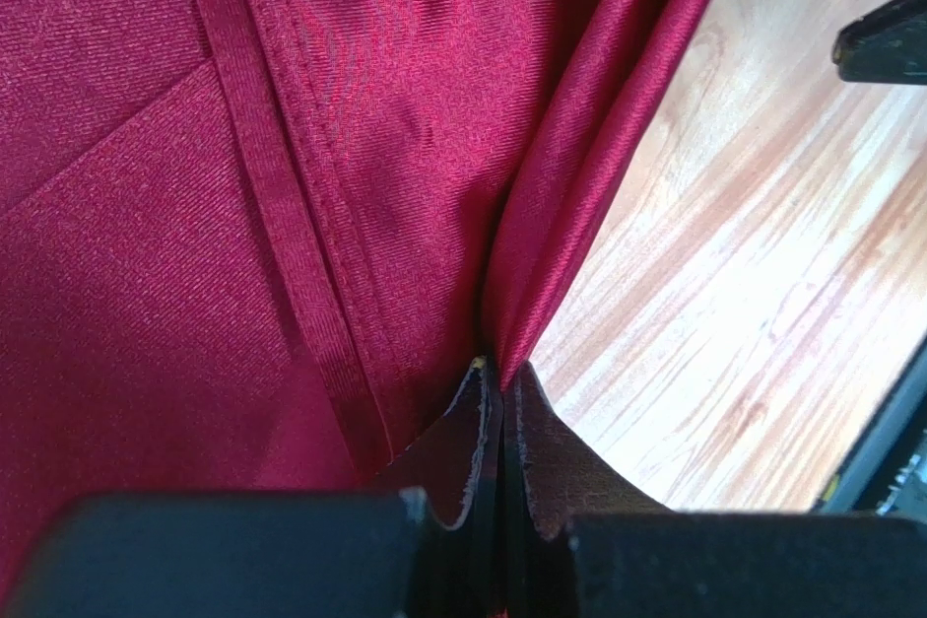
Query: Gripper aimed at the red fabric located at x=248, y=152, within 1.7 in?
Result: no
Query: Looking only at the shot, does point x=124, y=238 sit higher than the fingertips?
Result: Yes.
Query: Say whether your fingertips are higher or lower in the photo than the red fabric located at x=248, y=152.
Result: The fingertips are lower in the photo.
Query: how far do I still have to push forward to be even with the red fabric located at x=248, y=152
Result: Around 0.7 in to go.
